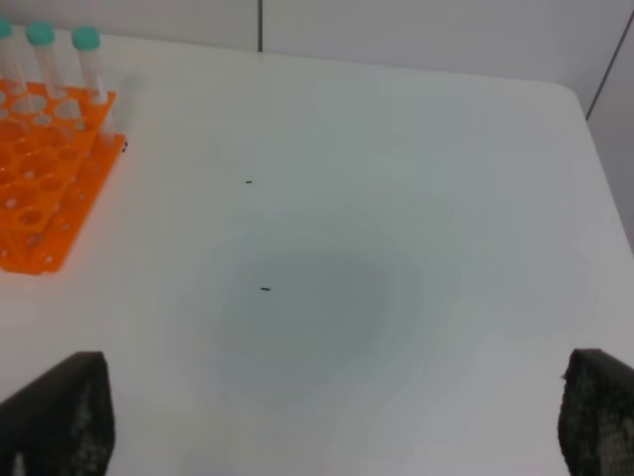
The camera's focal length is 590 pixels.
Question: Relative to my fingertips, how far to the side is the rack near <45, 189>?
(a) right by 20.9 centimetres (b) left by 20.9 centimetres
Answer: (b)

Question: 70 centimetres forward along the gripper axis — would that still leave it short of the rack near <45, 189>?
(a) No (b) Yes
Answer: (a)

